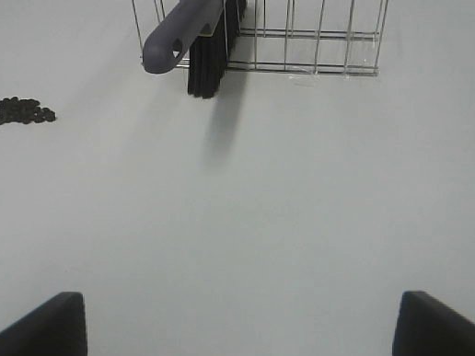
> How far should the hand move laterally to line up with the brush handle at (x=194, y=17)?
3.6 cm to the left.
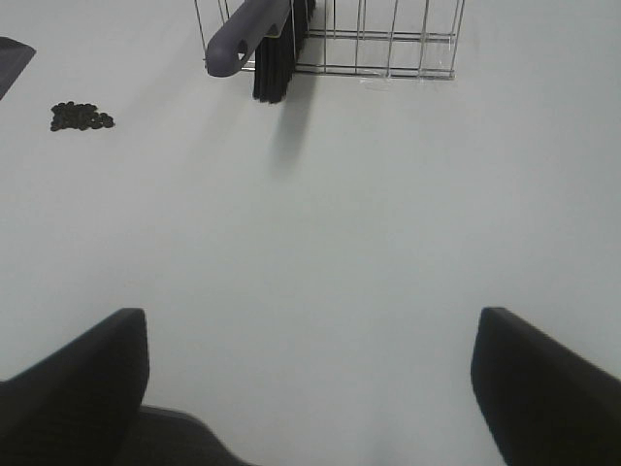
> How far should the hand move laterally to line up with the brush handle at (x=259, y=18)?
3.8 cm to the left.
